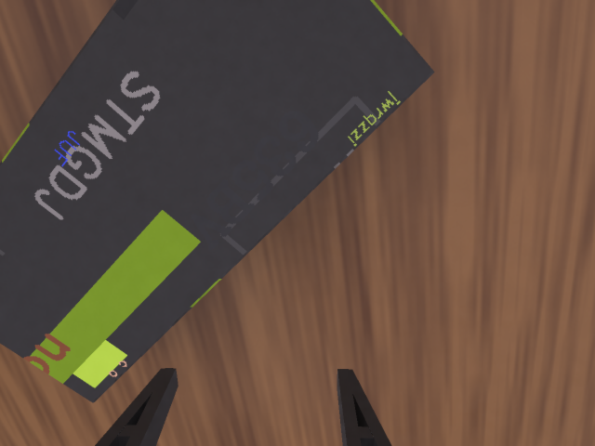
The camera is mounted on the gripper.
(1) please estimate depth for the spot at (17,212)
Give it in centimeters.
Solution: Looks like 11.8 cm.
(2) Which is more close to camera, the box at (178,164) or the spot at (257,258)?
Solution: The box at (178,164).
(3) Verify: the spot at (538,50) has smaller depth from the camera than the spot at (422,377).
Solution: Yes
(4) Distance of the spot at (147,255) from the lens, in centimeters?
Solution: Looks like 12.3 cm.
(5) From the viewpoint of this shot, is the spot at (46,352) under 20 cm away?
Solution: Yes
